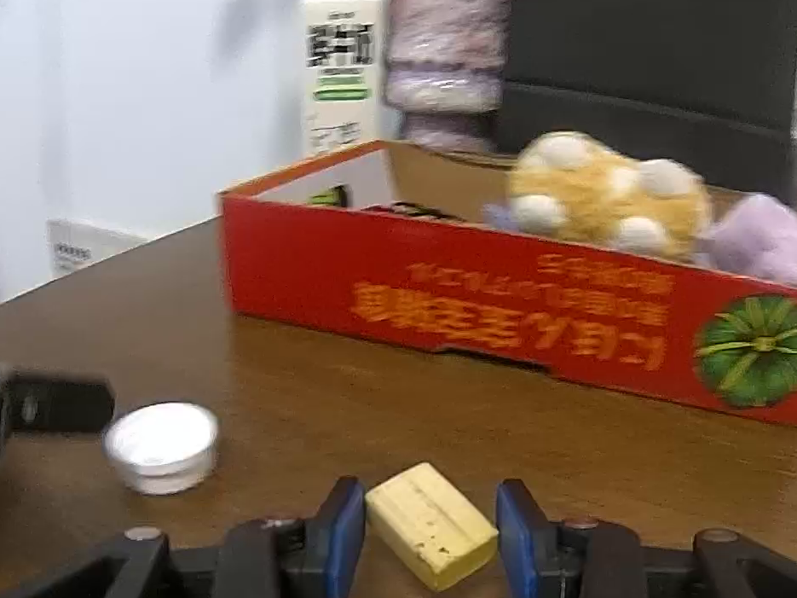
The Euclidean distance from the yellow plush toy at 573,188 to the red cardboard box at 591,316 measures 6.0 centimetres.
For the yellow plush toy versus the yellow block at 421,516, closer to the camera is the yellow block.
